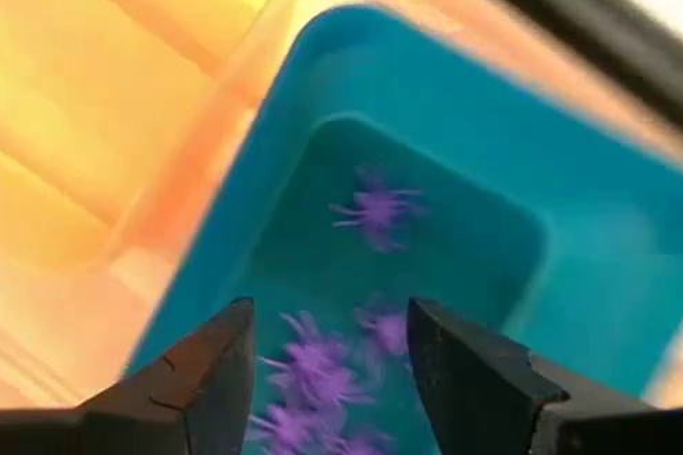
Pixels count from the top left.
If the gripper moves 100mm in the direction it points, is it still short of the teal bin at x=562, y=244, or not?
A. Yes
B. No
B.
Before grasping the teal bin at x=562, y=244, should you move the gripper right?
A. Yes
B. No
A.
